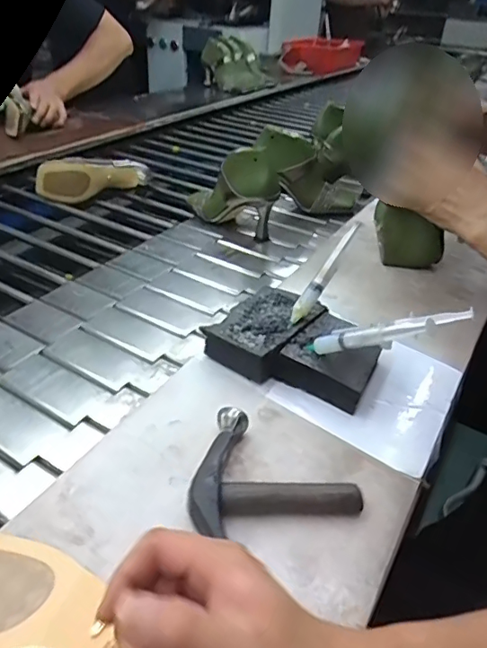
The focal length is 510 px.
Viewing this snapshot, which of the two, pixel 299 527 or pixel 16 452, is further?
pixel 16 452

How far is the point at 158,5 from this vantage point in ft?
7.311

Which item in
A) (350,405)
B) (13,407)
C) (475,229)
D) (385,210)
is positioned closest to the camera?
(350,405)

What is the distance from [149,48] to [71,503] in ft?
8.115

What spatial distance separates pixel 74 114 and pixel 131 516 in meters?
1.375

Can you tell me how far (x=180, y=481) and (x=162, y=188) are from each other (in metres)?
0.804

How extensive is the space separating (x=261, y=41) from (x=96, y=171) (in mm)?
1659

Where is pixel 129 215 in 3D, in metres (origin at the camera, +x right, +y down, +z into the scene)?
(-0.220, -0.210, 0.986)

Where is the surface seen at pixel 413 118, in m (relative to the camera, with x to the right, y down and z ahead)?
(0.234, -0.282, 0.698)

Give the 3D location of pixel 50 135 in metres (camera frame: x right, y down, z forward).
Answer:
(-0.478, -0.469, 1.261)

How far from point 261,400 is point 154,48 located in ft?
7.720

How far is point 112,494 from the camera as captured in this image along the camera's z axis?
396 millimetres

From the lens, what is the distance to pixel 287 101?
6.418 ft

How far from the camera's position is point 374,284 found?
0.697m

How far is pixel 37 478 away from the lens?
1.546 ft

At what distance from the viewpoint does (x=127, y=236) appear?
36.25 inches

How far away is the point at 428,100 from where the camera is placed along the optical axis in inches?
26.72

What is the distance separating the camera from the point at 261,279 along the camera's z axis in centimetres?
79.8

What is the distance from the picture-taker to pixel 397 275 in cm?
71.9

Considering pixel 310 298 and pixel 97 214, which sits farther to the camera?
pixel 97 214

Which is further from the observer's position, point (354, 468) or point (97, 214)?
point (97, 214)

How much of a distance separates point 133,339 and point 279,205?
547 mm

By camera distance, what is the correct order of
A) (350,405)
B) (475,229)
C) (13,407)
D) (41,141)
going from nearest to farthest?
(350,405), (13,407), (475,229), (41,141)
